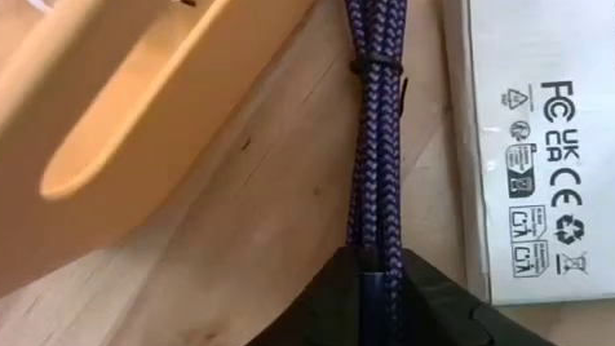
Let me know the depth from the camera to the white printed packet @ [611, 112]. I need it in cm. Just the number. 9.7
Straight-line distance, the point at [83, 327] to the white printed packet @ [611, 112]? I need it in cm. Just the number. 15.0
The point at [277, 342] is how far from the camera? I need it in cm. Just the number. 5.9
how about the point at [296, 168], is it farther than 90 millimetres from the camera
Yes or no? yes
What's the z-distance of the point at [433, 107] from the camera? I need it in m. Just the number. 0.117
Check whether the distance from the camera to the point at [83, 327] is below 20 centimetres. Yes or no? yes
